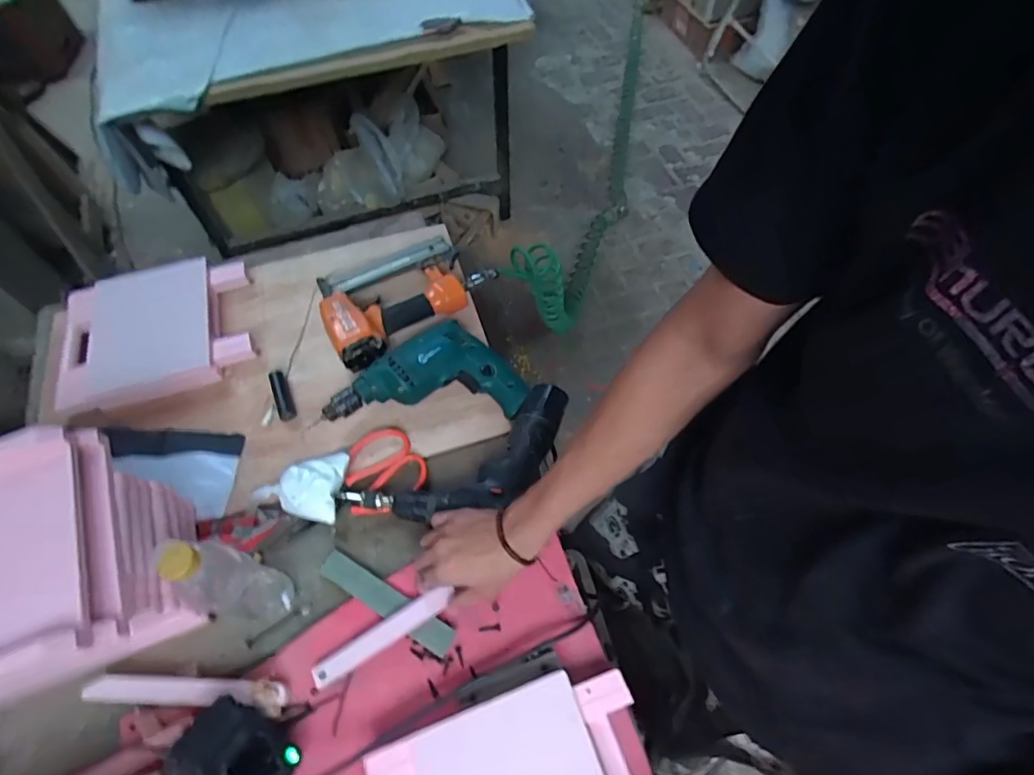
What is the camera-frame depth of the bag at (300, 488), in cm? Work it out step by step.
Edges: (253, 491), (339, 490)
True size across the view: about 10.4 cm
Apparent size = sqrt((339 - 253)^2 + (491 - 490)^2) = 86 px
Focal length: about 540 px
Distance from the camera = focal length * true size / apparent size = 540 * 10.4 / 86 = 65.3 cm
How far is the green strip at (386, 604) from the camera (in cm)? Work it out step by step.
Edges: (326, 558), (452, 645)
True size across the view: about 17.0 cm
Apparent size = sqrt((452 - 326)^2 + (645 - 558)^2) = 153 px
Distance from the camera = focal length * true size / apparent size = 540 * 17.0 / 153 = 60.0 cm
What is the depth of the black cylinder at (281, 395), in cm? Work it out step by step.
Edges: (274, 370), (290, 421)
True size across the view: about 7.2 cm
Apparent size = sqrt((290 - 274)^2 + (421 - 370)^2) = 53 px
Distance from the camera = focal length * true size / apparent size = 540 * 7.2 / 53 = 73.4 cm
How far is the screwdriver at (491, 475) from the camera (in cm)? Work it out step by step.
Edges: (350, 506), (565, 392)
True size across the view: about 29.1 cm
Apparent size = sqrt((565 - 350)^2 + (506 - 392)^2) = 243 px
Distance from the camera = focal length * true size / apparent size = 540 * 29.1 / 243 = 64.7 cm
